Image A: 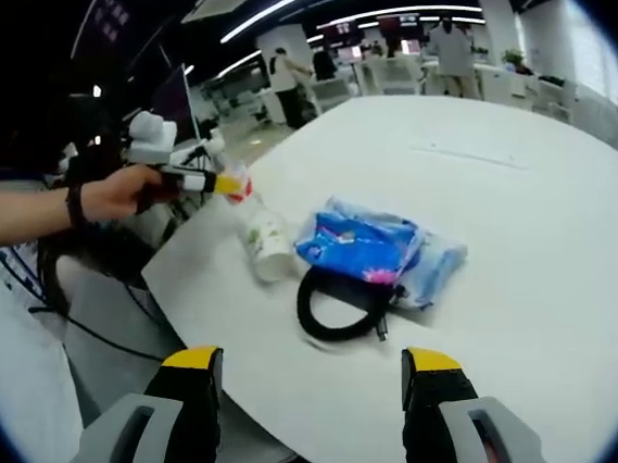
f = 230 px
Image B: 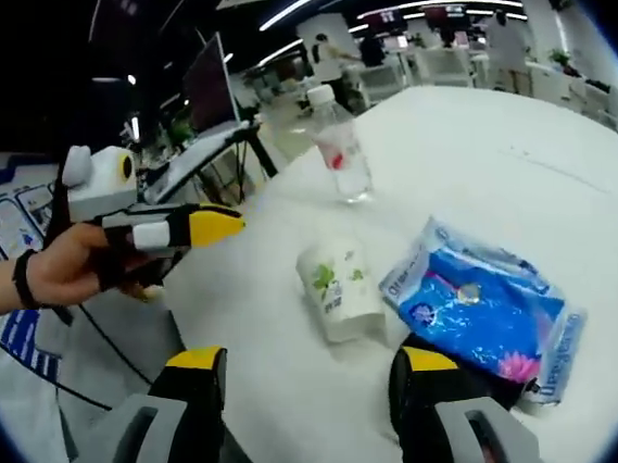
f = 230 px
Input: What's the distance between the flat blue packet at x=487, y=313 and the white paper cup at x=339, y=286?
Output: approx. 4.9 inches
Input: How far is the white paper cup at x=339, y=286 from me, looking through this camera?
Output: approx. 7.2 inches
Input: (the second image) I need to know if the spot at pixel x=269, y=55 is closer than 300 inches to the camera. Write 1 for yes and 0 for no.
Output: 1
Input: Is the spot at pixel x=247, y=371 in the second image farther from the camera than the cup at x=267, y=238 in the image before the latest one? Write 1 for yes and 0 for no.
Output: 0
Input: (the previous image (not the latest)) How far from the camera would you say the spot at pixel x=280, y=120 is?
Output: approx. 143.4 inches
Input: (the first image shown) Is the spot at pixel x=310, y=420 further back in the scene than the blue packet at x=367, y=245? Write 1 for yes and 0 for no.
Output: 0
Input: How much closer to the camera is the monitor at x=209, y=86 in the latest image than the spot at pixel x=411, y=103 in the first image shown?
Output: 12.2 inches
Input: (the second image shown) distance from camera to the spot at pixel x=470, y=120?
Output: approx. 17.2 inches
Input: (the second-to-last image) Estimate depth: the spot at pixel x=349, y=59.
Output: approx. 107.2 inches
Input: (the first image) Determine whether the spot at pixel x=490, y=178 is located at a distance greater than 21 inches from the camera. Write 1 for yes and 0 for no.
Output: 0
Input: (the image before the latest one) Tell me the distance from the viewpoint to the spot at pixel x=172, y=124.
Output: approx. 10.0 inches
